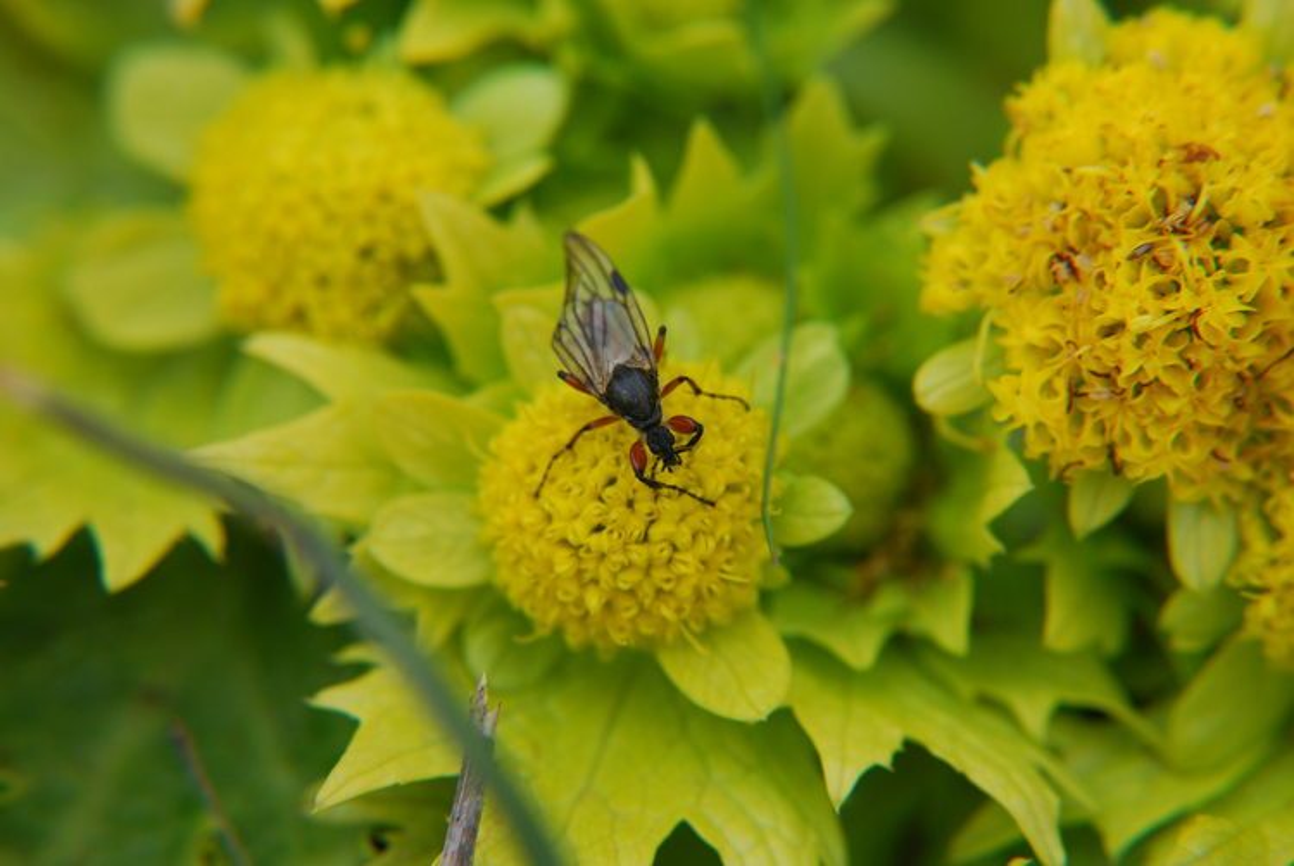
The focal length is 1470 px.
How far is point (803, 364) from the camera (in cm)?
5.6
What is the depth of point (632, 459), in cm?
5.2
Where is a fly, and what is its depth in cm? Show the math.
Location: (618, 363)
Edge pixels: (566, 235), (697, 501)
Span in pixels = √((697 − 566)² + (501 − 235)²) = 297 px
Actual span ≈ 1.1 cm
Depth = focal length × actual span / span in pixels = 1470 × 1.1 / 297 = 5.4 cm
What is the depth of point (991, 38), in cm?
7.6
